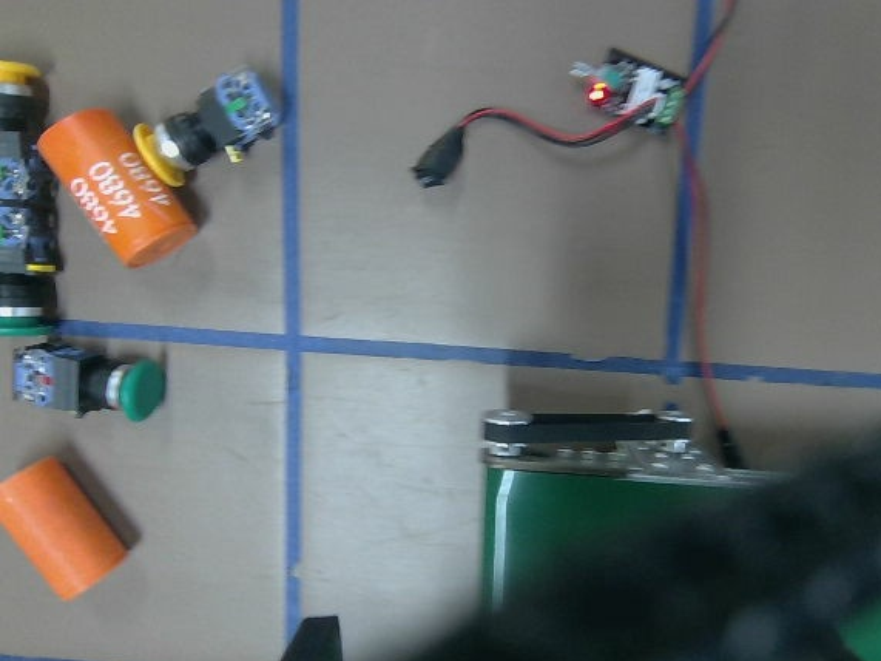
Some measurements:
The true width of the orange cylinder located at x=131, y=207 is 4.2 cm.
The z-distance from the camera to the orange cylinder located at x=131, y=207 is 40.0 cm.
